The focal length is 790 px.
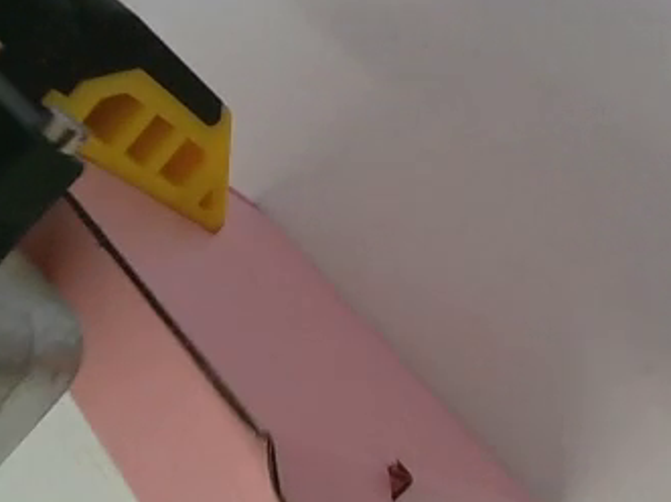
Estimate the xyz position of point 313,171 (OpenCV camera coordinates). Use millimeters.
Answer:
(-7, -28, 287)

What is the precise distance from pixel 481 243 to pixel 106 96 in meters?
0.14

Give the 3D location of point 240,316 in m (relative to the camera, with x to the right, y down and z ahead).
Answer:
(-0.018, 0.013, 0.159)

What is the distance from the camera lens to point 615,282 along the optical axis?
227 mm

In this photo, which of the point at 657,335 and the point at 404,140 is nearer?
the point at 657,335

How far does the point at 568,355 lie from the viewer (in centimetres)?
22.6

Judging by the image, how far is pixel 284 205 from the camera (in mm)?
286

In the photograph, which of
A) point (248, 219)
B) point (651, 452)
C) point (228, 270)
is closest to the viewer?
point (228, 270)

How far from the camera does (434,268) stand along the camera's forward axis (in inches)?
9.99

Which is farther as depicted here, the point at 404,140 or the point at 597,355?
the point at 404,140

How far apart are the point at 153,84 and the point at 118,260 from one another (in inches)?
1.19

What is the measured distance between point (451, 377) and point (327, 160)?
0.09 meters

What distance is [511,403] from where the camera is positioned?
0.23 metres

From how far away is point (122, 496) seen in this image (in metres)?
0.27

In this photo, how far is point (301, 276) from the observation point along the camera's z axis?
0.24 metres

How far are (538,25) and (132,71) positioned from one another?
0.17m

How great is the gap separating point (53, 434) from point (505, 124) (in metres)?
0.19

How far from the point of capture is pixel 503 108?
0.26m

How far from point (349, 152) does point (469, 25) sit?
0.204 feet

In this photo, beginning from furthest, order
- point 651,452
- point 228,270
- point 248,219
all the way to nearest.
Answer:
point 248,219 → point 651,452 → point 228,270

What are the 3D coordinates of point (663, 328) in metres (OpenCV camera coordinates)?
(0.094, 0.022, 0.217)

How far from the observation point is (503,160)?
10.09 inches

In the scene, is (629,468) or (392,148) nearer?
(629,468)
